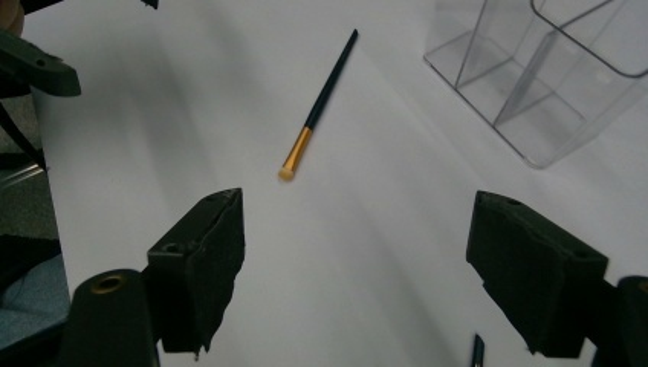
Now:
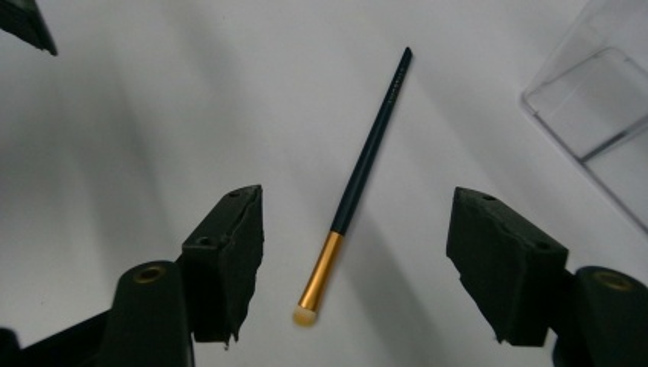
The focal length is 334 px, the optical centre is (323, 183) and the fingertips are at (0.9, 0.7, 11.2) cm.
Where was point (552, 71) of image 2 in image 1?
[441, 40]
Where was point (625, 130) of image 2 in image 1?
[482, 71]
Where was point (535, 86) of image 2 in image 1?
[431, 49]
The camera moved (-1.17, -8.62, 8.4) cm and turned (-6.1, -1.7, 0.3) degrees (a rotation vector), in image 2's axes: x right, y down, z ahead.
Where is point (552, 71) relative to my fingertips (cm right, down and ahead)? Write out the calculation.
Same point in image 1: (441, 40)
Lens distortion: small
Corrected for the turn = (441, 40) rotated by (6.1, 1.7, -0.3) degrees = (458, -7)
Disparity in x = 458 - 552 = -94 px
Pixels from centre = 458 - 323 = 135 px
Depth = (focal length * move right - pixels from centre * move ahead) / disparity = (334 * (-1.17) - 135 * 8.4) / (-94) = (-390.78 - 1134) / (-94) = -1524.78 / (-94) = 16.2 cm
Right of the camera = (x - centre x) * depth / focal length = (552 - 323) * 16.2 / 334 = 11.1 cm
Down from the camera = (y - centre y) * depth / focal length = (71 - 183) * 16.2 / 334 = -5.4 cm
Offset = (right, down, depth) - fingertips = (11.1, -5.4, 16.2) - (0.9, 0.7, 11.2) = (10.2, -6.1, 5.0) cm
Between the fingers? no
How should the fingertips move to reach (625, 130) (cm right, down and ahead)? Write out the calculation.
Same point in image 1: (482, 71)
Lens distortion: small
Corrected for the turn = (482, 71) rotated by (6.1, 1.7, -0.3) degrees = (501, 27)
Disparity in x = 501 - 625 = -124 px
Pixels from centre = 501 - 323 = 178 px
Depth = (focal length * move right - pixels from centre * move ahead) / disparity = (334 * (-1.17) - 178 * 8.4) / (-124) = (-390.78 - 1495.2) / (-124) = -1885.98 / (-124) = 15.2 cm
Right of the camera ≈ 13.9 cm
Down from the camera ≈ -2.4 cm
Offset = (right, down, depth) - fingertips = (13.9, -2.4, 15.2) - (0.9, 0.7, 11.2) = (13.0, -3.1, 4.0) cm
Between the fingers? no
